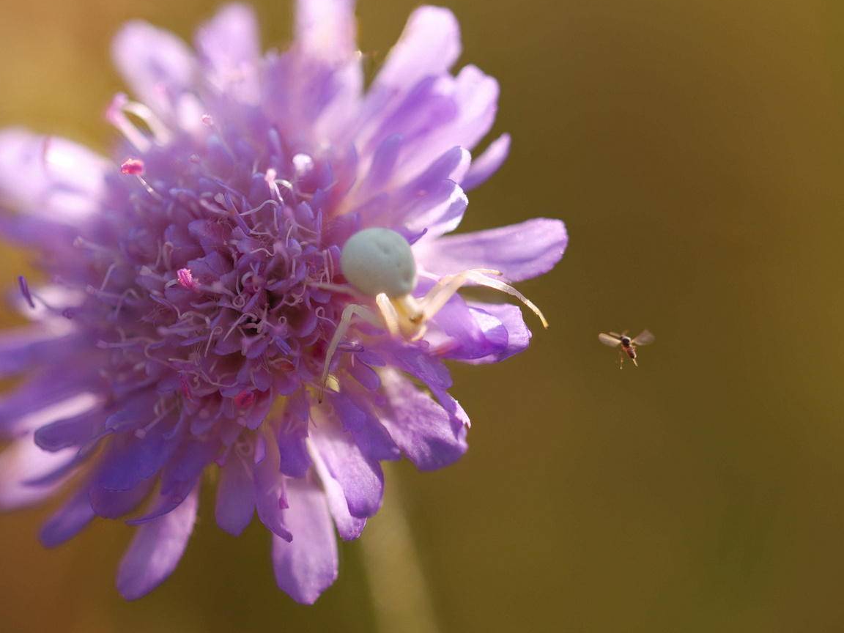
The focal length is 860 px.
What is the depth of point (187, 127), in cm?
5.3
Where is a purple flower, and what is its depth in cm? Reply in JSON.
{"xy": [247, 286], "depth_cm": 4.6}
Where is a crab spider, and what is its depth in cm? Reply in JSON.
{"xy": [395, 287], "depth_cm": 4.2}
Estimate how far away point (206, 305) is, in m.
0.05
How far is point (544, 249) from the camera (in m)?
0.04
